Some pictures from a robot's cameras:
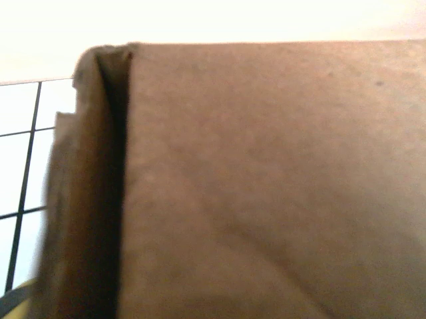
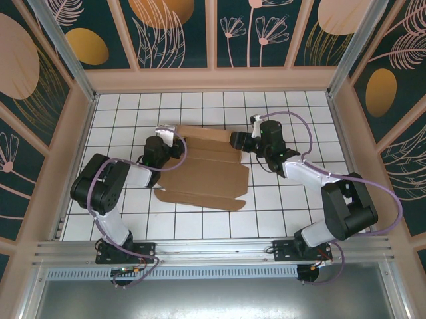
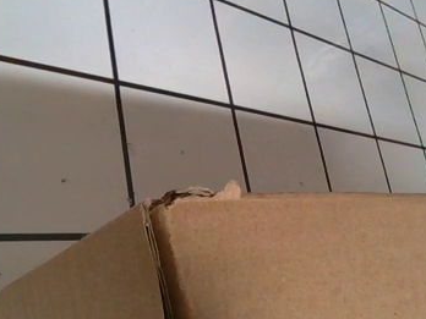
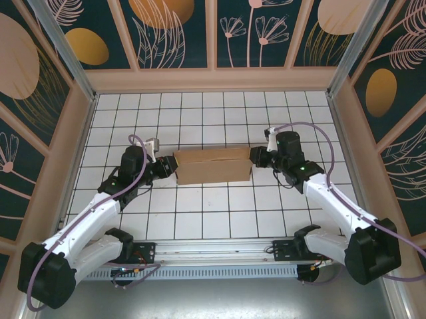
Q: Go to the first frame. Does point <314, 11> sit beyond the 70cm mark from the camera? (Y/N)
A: N
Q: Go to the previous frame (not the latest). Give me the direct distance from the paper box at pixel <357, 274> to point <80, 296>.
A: That's roughly 7.3cm.
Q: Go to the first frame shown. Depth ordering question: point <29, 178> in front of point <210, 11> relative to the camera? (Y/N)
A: Y
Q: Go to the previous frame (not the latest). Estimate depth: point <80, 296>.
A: Close to 11.9cm.
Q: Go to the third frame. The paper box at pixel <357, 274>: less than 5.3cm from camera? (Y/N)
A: N
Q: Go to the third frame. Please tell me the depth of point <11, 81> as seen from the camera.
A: Somewhere near 26.3cm.
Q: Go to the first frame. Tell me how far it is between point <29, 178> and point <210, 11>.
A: Around 31.1cm, point to point.
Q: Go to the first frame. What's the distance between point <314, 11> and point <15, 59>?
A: That's roughly 44.3cm.
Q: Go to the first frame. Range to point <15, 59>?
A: It's roughly 32.7cm from the lens.
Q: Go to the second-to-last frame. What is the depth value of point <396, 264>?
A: 14.3cm.
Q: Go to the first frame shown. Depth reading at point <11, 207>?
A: It's roughly 19.7cm from the lens.
